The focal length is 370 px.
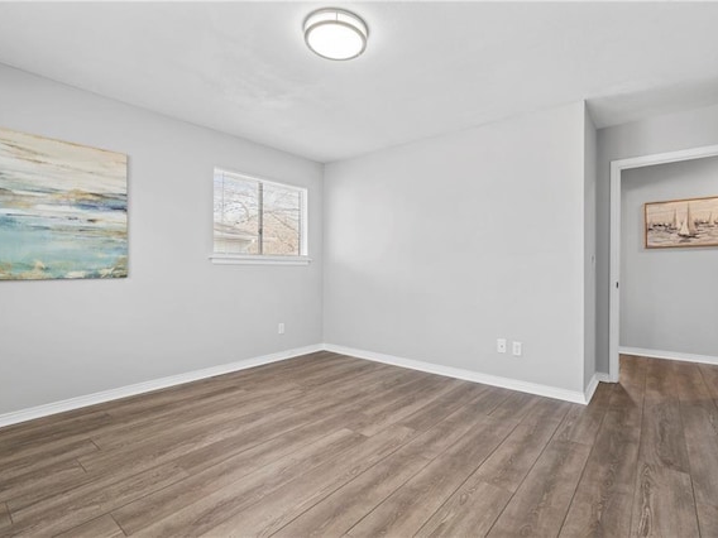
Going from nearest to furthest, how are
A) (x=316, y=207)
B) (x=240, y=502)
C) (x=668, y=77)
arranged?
(x=240, y=502), (x=668, y=77), (x=316, y=207)

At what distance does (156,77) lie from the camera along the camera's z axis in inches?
111

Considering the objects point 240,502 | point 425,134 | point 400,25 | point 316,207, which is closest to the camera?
point 240,502

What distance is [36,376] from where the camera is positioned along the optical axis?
9.24 feet

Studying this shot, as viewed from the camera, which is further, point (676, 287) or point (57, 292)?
point (676, 287)

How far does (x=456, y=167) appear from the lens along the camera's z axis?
3.77 m

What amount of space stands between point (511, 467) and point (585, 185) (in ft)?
7.63

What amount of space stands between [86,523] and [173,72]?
2730 mm

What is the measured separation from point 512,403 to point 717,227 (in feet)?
11.2

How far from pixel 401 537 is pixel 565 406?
205 cm

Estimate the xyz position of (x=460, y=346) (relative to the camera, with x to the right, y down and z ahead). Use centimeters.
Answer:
(104, 79, 376)

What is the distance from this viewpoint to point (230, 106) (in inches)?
130

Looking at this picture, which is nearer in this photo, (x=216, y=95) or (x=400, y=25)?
(x=400, y=25)

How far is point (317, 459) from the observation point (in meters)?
2.17

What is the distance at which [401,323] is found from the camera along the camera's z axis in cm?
426

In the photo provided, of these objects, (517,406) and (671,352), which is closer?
(517,406)

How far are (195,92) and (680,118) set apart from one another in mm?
4138

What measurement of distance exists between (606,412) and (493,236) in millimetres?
1701

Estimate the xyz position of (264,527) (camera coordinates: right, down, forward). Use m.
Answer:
(-0.40, 1.10, 1.61)

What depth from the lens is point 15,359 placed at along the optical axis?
108 inches

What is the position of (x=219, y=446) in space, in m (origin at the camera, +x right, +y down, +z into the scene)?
(-0.85, 1.09, 2.34)

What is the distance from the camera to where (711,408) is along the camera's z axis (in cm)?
282

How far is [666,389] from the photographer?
10.7ft
